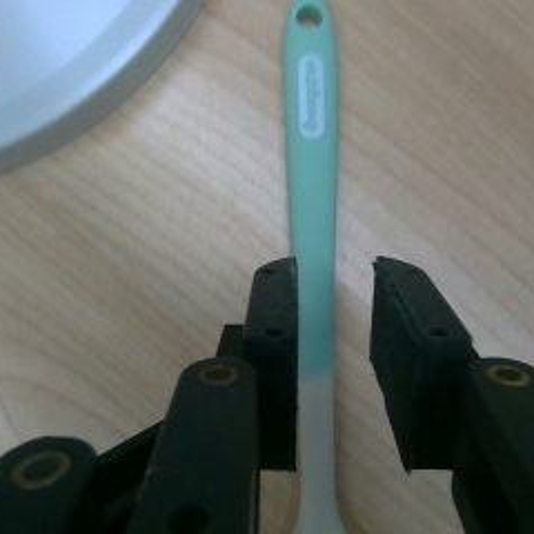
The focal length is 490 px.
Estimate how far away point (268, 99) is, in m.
0.143
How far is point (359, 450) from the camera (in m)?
0.135
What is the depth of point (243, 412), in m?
0.062
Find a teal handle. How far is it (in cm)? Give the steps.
Location: (310, 58)
Opposite edges: (290, 188), (337, 188)
Apparent span = 337 - 290 = 47 px
Actual span ≈ 1.3 cm
Distance = focal length * actual span / apparent span = 490 * 1.3 / 47 = 13.6 cm
